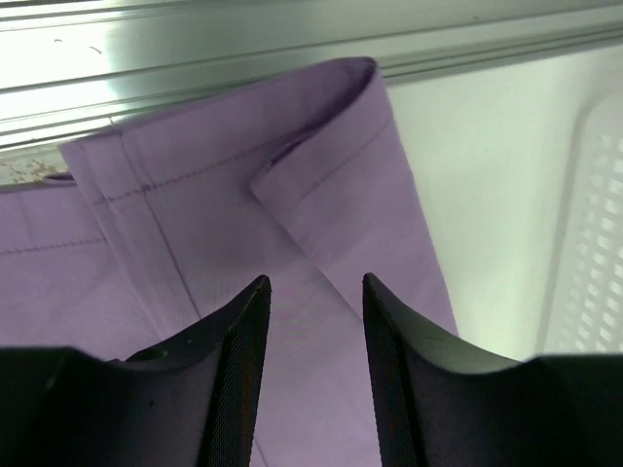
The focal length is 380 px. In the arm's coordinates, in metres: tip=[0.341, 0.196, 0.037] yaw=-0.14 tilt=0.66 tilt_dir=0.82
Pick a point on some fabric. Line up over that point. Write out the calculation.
Fabric: at (279, 177)
Spot straight below the gripper: (288, 257)
Gap right in the picture ~ -0.006 m
Gap up in the picture ~ 0.040 m
Picture right, in the arm's axes = (cos(yaw), sin(yaw)) = (cos(-0.14), sin(-0.14)) = (0.990, -0.140)
Picture up, in the arm's axes = (-sin(yaw), cos(yaw)) = (0.140, 0.990)
Move = gap right * picture right + gap up * picture up = -0.006 * (0.990, -0.140) + 0.040 * (0.140, 0.990) = (0.000, 0.040) m
New position = tip + move = (0.341, 0.196) + (0.000, 0.040) = (0.341, 0.236) m
Length of the move = sqrt(0.000**2 + 0.040**2) = 0.040 m
Lined up before moving (within 0.02 m)? 0.040 >= 0.02, so no
